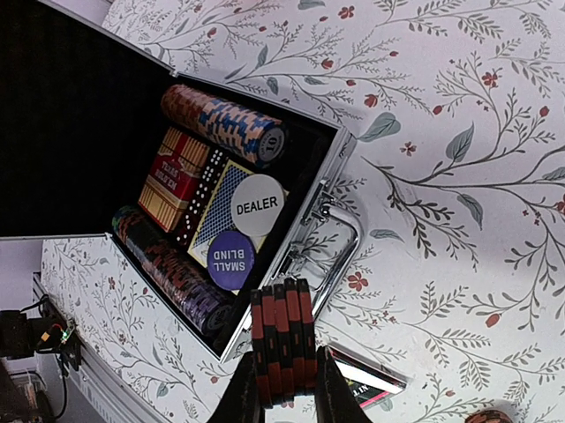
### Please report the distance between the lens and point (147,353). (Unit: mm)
309 millimeters

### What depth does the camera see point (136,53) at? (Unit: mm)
234 millimeters

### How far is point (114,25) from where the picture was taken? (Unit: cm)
48.5 centimeters

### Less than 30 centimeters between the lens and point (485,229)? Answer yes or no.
yes

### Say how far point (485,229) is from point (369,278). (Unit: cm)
8.8 centimeters

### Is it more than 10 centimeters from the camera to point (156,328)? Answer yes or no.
yes

